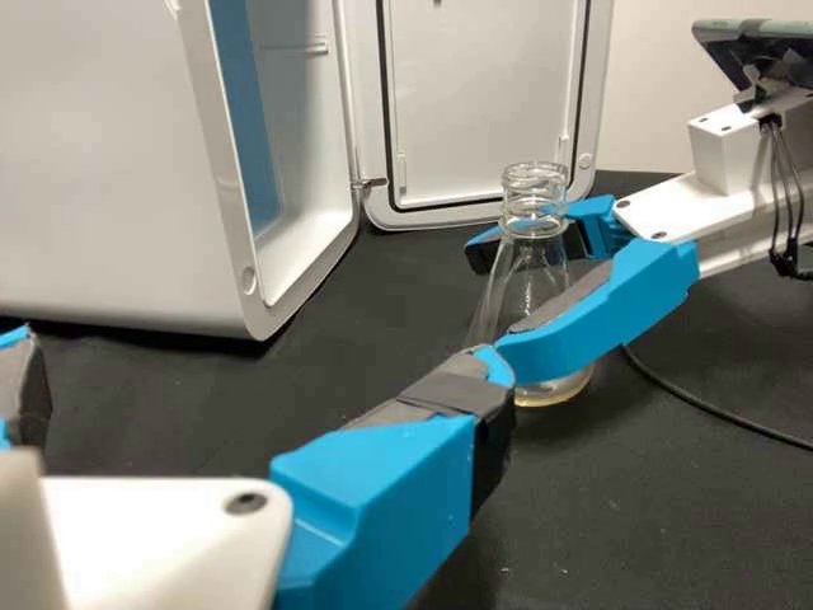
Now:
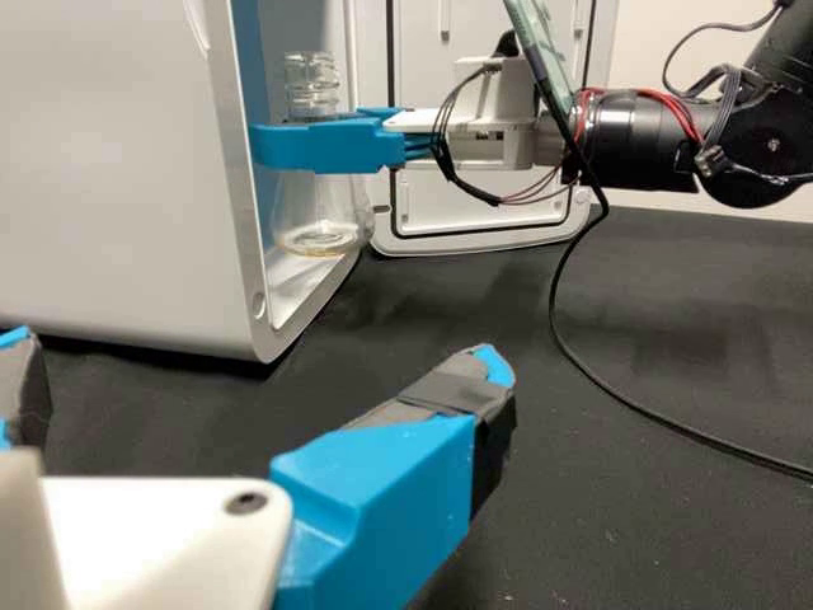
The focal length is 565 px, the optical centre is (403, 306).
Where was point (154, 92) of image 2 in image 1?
[126, 59]
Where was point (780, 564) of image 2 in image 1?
[795, 529]
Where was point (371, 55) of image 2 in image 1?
[360, 20]
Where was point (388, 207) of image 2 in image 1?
[385, 180]
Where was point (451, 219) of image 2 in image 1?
[451, 190]
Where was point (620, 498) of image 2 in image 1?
[626, 466]
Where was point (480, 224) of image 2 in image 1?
[481, 194]
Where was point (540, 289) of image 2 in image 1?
hidden
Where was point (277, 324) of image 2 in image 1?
[271, 301]
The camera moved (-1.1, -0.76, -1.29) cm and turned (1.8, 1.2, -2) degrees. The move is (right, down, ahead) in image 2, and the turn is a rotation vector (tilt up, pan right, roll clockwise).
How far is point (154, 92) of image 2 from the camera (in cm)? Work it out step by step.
Same point in image 1: (126, 59)
Lens distortion: small
With the camera's turn undone = (126, 59) rotated by (-1.8, -1.2, 2) degrees = (124, 68)
Parallax in x = 124 - 154 = -30 px
Pixels from centre = 124 - 403 = -279 px
Depth = (focal length · move right - pixels from centre · move ahead) / parallax = (565 · (-1.1) - (-279) · (-1.29)) / (-30) = (-621.5 - 359.91) / (-30) = -981.41 / (-30) = 32.7 cm
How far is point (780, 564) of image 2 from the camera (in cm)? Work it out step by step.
Same point in image 1: (795, 529)
Lens distortion: small
With the camera's turn undone = (795, 529) rotated by (-1.8, -1.2, 2) degrees = (774, 560)
Parallax in x = 774 - 780 = -6 px, too small to triangulate
Depth ≈ 26.6 cm
